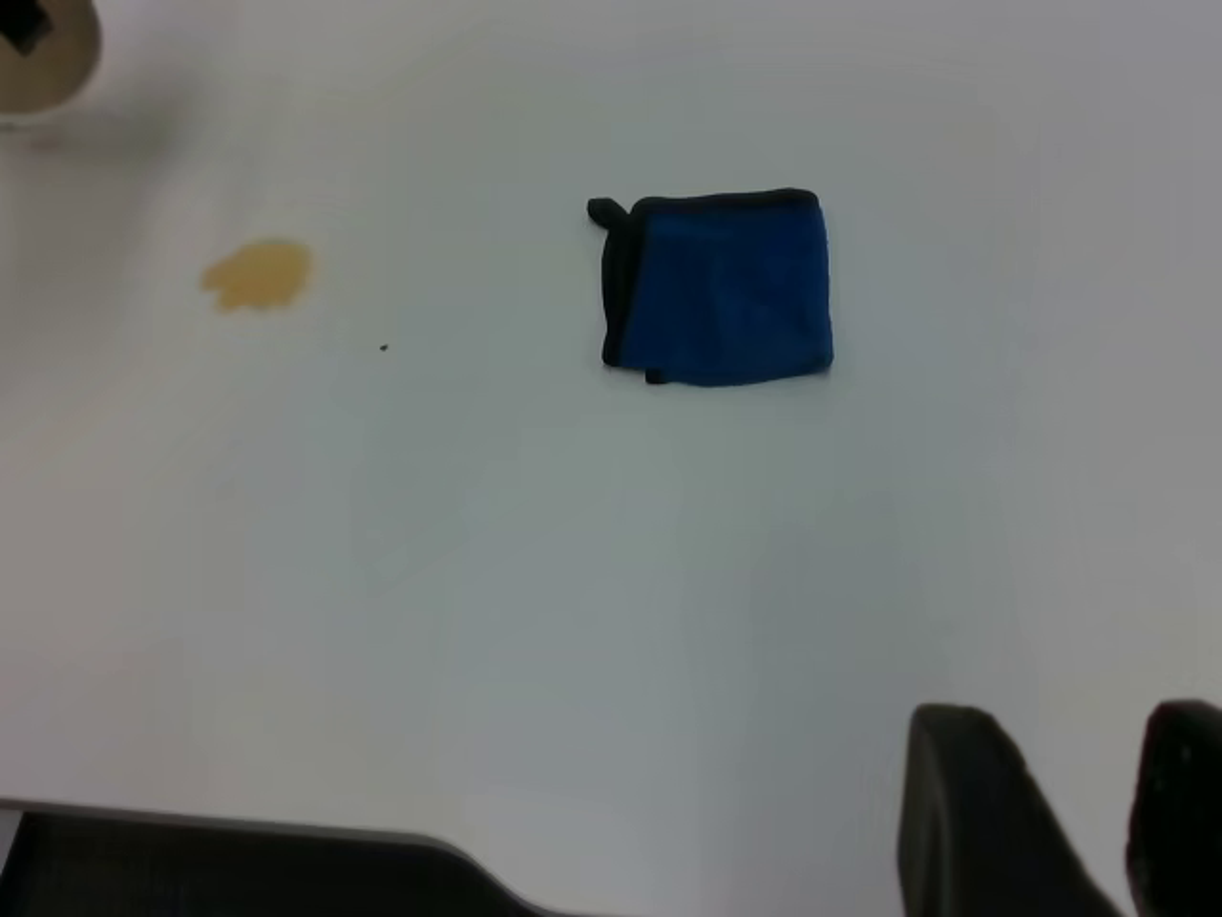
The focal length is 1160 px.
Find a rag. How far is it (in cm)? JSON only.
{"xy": [726, 283], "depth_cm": 58.8}
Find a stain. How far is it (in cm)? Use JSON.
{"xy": [256, 276], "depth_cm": 61.6}
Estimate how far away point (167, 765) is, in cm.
49.0
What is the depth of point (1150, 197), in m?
0.62
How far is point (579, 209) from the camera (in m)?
0.63
